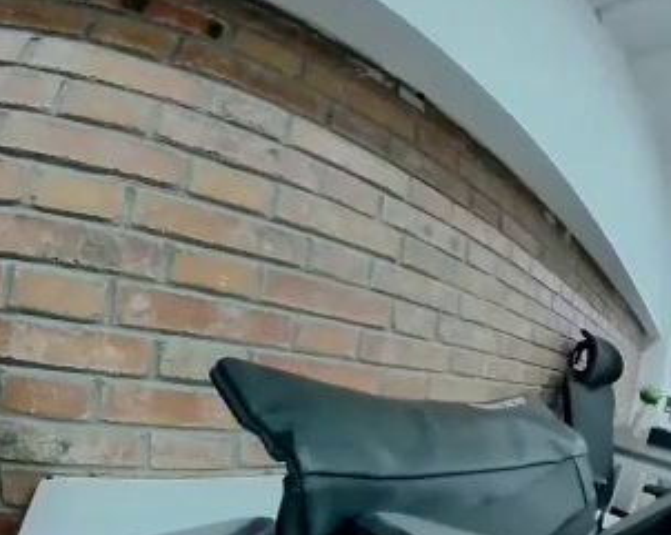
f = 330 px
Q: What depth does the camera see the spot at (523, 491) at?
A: Roughly 13.3 cm
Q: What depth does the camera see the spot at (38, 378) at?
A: Roughly 27.8 cm
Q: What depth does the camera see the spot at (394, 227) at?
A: Roughly 58.5 cm
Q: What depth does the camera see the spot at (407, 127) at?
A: Roughly 62.6 cm
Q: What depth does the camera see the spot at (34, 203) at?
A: Roughly 30.3 cm
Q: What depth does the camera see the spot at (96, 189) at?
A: Roughly 34.4 cm
